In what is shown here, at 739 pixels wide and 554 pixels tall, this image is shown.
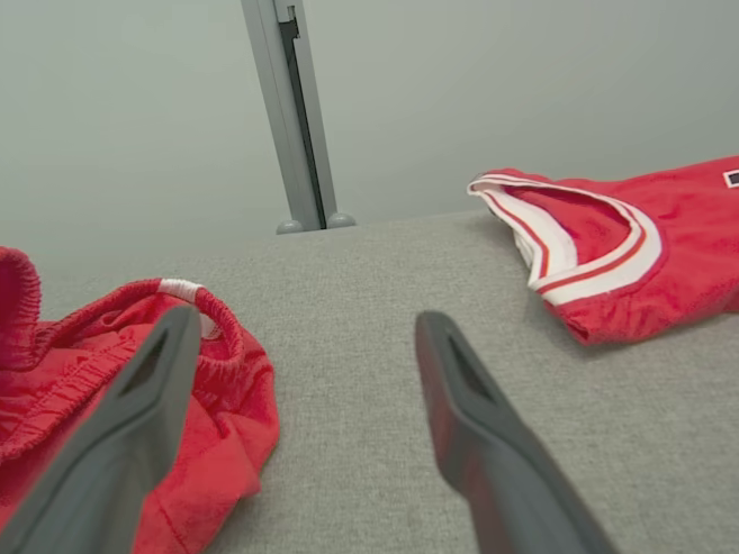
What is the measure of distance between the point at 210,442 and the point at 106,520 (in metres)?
0.158

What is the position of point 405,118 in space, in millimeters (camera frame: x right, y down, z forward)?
(41, -191, 678)

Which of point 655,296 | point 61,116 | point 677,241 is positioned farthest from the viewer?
point 61,116

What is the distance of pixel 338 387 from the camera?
268mm

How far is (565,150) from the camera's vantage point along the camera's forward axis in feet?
2.271

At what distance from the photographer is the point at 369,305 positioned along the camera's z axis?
32.9 cm

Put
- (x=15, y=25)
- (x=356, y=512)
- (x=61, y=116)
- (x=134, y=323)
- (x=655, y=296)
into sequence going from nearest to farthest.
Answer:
(x=356, y=512), (x=134, y=323), (x=655, y=296), (x=15, y=25), (x=61, y=116)

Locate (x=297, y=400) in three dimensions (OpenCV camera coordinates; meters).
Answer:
(-0.035, 0.059, 0.263)

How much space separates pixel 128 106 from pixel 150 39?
8.7cm

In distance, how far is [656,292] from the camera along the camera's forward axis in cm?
27.7

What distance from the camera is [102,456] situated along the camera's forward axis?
0.224ft

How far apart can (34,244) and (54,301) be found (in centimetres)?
47.3

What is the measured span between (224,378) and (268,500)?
0.054 metres

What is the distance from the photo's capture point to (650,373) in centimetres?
25.8

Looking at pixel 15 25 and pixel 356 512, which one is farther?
pixel 15 25

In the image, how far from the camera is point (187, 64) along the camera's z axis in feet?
2.113

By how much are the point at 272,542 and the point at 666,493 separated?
14.5cm

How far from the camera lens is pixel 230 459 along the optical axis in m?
0.201

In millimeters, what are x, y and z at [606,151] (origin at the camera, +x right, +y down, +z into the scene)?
(280, -150, 691)

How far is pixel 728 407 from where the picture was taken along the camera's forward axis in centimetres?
23.8

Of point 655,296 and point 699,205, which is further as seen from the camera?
point 699,205

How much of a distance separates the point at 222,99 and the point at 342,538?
1.921 ft
